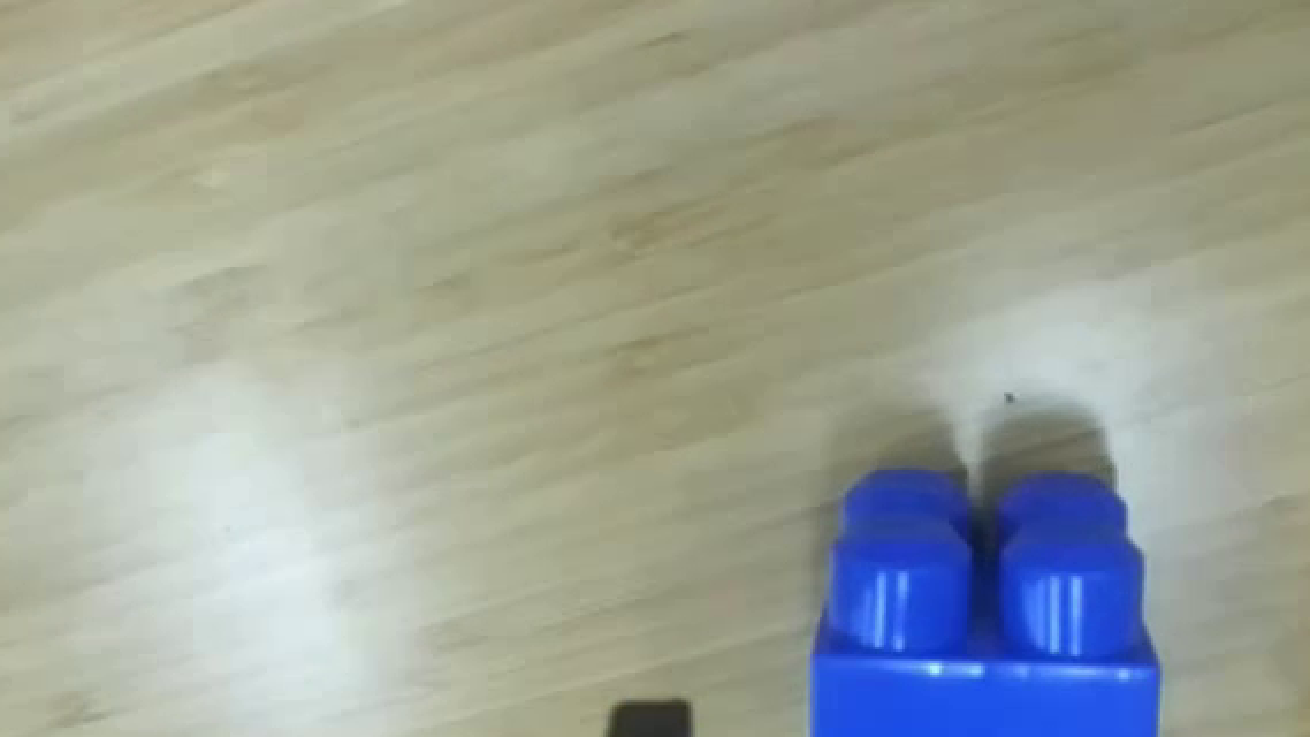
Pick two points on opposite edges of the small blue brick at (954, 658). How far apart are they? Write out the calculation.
Actual size ≈ 6.1 cm
Opposite edges: (813, 653), (1158, 666)
Apparent size = sqrt((1158 - 813)^2 + (666 - 653)^2) = 345 px
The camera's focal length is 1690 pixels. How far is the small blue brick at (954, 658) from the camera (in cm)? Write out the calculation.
Depth = focal length * actual size / apparent size = 1690 * 6.1 / 345 = 29.9 cm
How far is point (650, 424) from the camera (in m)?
0.357
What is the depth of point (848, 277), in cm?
34.3
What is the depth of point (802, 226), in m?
0.340
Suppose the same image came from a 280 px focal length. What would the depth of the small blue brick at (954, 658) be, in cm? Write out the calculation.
Depth = focal length * actual size / apparent size = 280 * 6.1 / 345 = 5.0 cm
